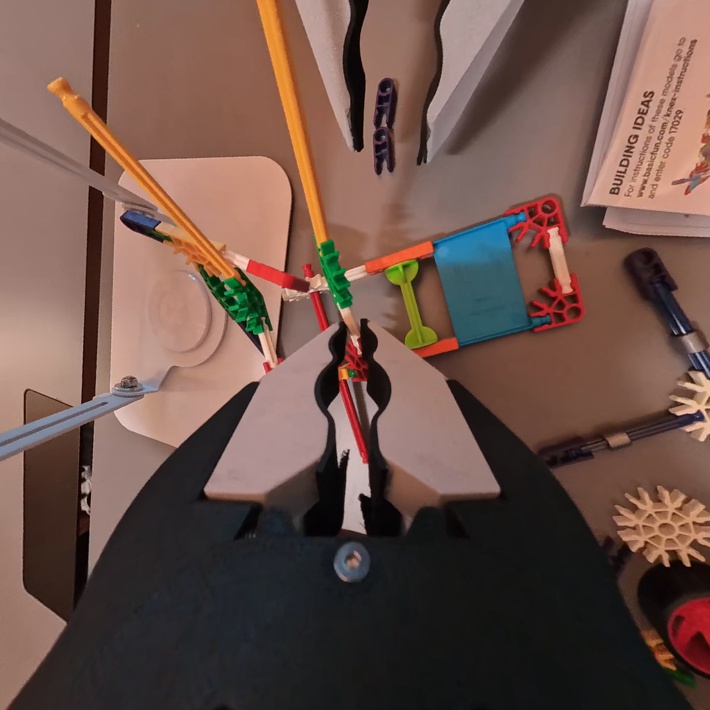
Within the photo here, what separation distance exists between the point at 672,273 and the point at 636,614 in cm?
17.5

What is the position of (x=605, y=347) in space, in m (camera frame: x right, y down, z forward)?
(0.127, -0.004, 0.151)

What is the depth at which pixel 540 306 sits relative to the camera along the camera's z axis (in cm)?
15.5

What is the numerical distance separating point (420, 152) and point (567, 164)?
7.8cm

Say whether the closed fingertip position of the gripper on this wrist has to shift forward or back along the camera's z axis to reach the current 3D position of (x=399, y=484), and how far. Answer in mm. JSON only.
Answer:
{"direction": "back", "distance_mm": 83}

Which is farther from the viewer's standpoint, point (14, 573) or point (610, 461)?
point (14, 573)

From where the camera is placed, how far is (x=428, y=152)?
13.3cm

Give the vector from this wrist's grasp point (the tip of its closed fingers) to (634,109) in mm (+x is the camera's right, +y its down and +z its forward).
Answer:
(115, -86, -29)

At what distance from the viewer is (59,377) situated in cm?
30.1

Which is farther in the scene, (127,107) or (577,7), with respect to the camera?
(127,107)

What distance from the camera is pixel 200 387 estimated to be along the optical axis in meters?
0.237

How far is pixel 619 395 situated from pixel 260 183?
9.77 inches

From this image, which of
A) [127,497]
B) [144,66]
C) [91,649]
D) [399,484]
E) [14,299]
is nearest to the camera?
[91,649]

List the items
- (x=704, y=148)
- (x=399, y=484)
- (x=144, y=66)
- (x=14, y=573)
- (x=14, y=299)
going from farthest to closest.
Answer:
1. (x=14, y=573)
2. (x=14, y=299)
3. (x=144, y=66)
4. (x=704, y=148)
5. (x=399, y=484)

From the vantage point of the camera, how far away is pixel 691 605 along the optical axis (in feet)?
0.458

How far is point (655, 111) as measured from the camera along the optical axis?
4.81 inches

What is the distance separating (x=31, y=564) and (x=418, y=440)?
52.9 cm

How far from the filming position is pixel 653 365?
0.476 feet

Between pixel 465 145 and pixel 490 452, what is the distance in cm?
16.8

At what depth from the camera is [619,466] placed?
0.503ft

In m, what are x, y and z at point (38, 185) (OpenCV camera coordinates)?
(-0.303, -0.163, 0.285)

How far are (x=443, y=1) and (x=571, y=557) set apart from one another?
0.480ft

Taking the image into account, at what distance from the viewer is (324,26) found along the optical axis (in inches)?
3.96

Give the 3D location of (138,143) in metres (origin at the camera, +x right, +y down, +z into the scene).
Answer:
(-0.175, -0.170, 0.240)

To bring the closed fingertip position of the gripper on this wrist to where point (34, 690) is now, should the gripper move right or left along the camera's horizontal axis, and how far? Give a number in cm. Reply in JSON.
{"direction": "left", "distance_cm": 4.3}

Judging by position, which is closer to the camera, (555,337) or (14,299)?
(555,337)

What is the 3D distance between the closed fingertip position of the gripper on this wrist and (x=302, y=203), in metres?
0.104
